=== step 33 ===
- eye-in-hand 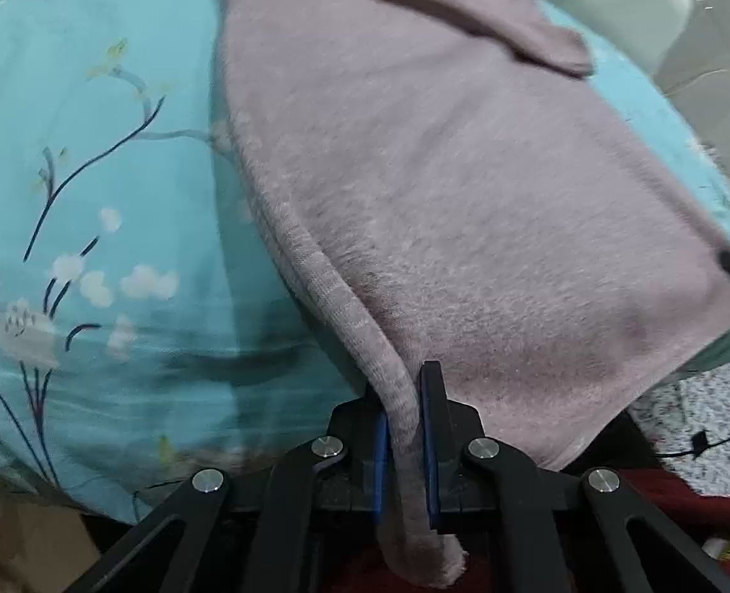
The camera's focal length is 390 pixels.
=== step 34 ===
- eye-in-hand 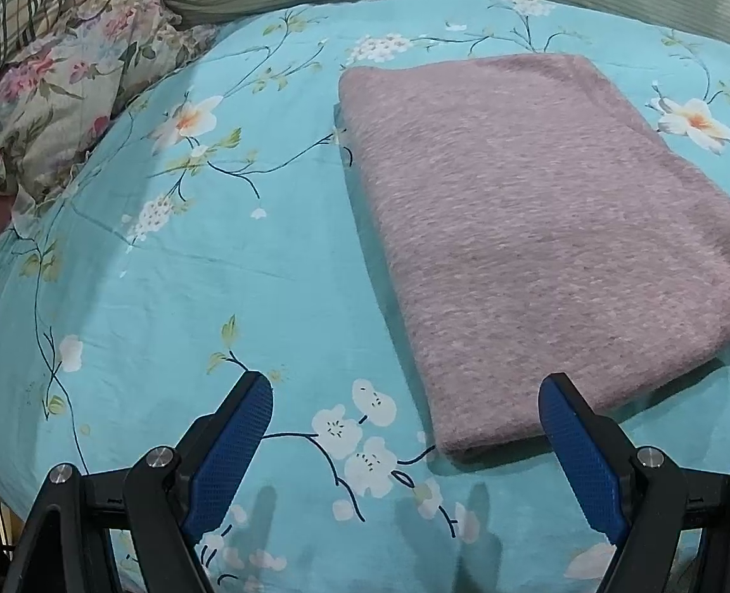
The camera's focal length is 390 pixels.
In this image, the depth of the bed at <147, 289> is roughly 25 cm.
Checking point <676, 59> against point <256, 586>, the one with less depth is point <256, 586>.
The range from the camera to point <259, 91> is 38 cm.
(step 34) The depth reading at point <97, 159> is 38 cm.
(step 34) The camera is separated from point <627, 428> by 15 cm.
